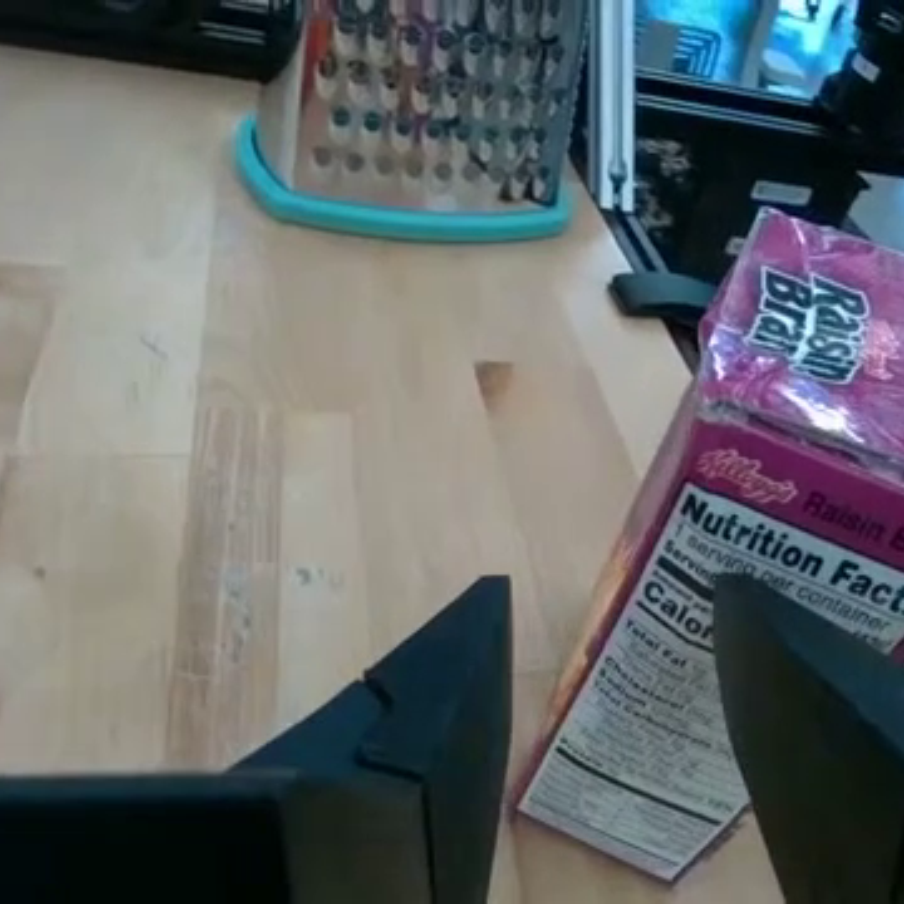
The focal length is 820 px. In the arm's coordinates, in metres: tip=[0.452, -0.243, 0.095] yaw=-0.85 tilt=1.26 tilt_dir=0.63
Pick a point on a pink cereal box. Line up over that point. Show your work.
Pink cereal box: at (824, 488)
Where the gripper would land: (473, 896)
Error right in the image ≈ 0.022 m
Error up in the image ≈ 0.004 m
Image right, in the arm's axes = (cos(yaw), sin(yaw)) = (cos(-0.85), sin(-0.85)) = (0.660, -0.751)
Image up, in the arm's axes = (-sin(yaw), cos(yaw)) = (0.751, 0.660)
Move = error right * image right + error up * image up = 0.022 * (0.660, -0.751) + 0.004 * (0.751, 0.660) = (0.018, -0.014) m
Goal = tip + move = (0.452, -0.243) + (0.018, -0.014) = (0.470, -0.257) m
Distance to move = sqrt(0.018^2 + (-0.014)^2) = 0.023 m
Lined up before moving (within 0.02 m)? 0.023 >= 0.02, so no
